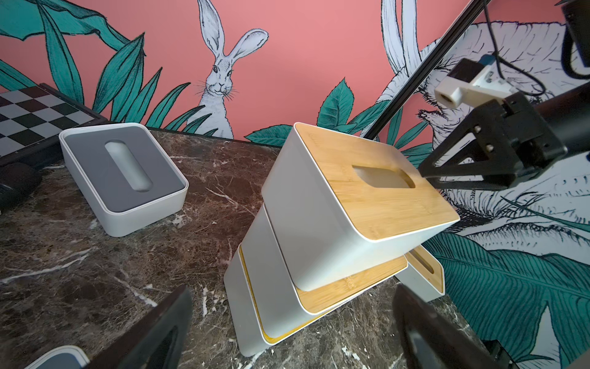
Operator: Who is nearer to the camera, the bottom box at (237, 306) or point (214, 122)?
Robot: The nearer one is the bottom box at (237, 306).
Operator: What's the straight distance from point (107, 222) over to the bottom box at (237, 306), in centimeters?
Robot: 22.0cm
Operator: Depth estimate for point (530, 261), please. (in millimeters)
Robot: Approximately 543mm.
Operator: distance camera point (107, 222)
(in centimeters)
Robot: Point (107, 222) sits about 29.7cm away.
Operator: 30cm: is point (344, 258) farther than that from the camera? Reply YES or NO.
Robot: NO
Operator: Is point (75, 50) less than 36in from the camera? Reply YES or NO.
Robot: YES
